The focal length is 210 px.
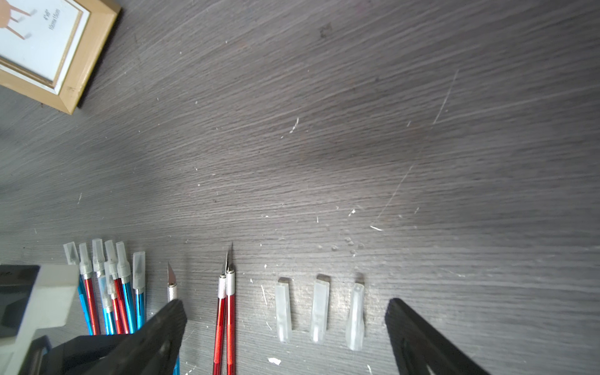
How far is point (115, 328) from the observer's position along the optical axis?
281 mm

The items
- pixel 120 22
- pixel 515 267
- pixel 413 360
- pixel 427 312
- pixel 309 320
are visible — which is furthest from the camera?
pixel 120 22

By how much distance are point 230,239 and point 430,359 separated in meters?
0.165

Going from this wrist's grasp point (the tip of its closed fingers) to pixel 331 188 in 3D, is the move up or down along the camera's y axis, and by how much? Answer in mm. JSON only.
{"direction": "up", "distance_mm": 51}

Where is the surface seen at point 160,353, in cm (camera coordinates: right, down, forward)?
(-4.1, 4.9, 6.7)

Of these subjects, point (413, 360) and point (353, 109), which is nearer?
point (413, 360)

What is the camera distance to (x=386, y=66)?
12.9 cm

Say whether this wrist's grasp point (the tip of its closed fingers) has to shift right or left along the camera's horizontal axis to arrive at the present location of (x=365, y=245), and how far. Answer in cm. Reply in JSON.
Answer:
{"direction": "right", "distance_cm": 5.2}

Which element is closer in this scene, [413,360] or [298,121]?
[413,360]

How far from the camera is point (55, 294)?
0.127 m

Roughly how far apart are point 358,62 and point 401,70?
0.088 ft

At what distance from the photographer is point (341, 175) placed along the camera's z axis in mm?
148

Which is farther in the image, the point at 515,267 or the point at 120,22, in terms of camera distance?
the point at 120,22

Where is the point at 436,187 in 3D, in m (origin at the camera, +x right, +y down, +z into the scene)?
(0.087, -0.001, 0.125)

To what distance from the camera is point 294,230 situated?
0.552 feet

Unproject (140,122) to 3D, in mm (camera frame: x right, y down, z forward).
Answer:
(-166, -69, 233)

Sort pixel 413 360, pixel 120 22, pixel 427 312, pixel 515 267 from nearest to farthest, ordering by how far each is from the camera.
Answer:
1. pixel 413 360
2. pixel 515 267
3. pixel 427 312
4. pixel 120 22

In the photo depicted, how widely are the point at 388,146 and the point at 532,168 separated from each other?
2.70 inches

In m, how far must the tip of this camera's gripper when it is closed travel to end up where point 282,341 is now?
0.114

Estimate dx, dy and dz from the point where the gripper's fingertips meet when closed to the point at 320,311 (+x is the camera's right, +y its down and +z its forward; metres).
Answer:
(0.023, 0.038, 0.067)

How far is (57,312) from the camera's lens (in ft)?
0.419

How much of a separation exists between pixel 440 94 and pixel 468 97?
0.043ft

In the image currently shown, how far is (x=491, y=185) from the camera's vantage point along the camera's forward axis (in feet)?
0.374

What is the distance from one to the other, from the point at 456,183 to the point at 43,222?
1.971ft

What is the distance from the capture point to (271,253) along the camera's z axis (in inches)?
7.10

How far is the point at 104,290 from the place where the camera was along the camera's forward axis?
279mm

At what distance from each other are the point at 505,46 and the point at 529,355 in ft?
0.506
